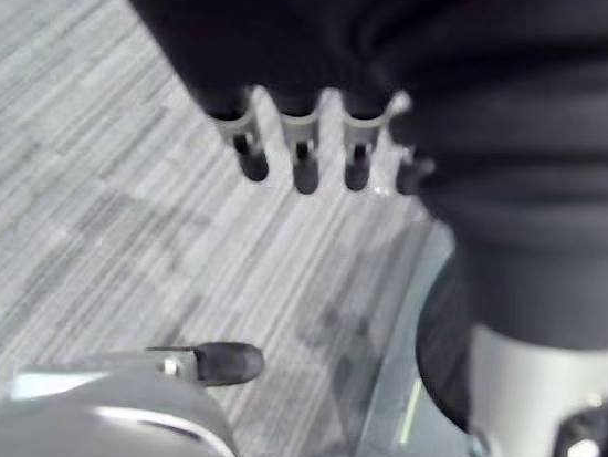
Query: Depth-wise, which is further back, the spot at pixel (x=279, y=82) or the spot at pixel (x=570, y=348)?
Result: spot at pixel (x=279, y=82)
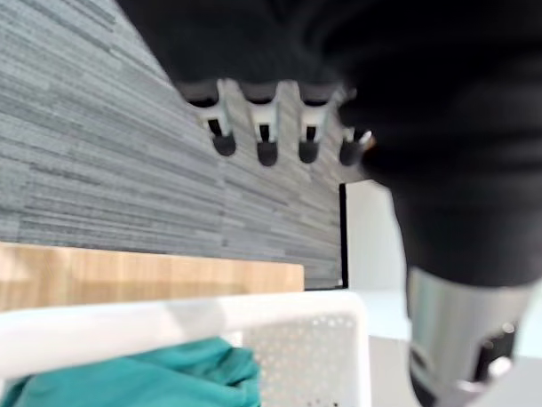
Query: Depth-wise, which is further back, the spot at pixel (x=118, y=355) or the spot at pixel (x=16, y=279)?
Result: spot at pixel (x=16, y=279)
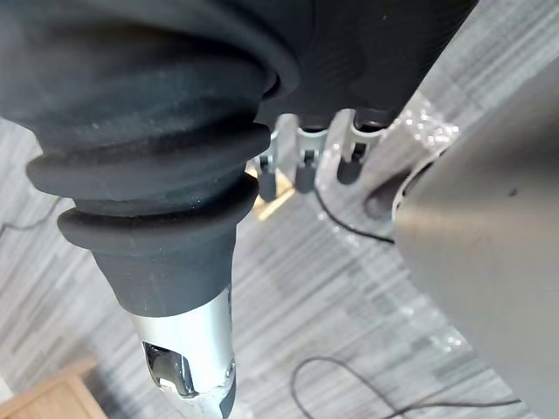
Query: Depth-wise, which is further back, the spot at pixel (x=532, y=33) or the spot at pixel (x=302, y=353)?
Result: spot at pixel (x=302, y=353)
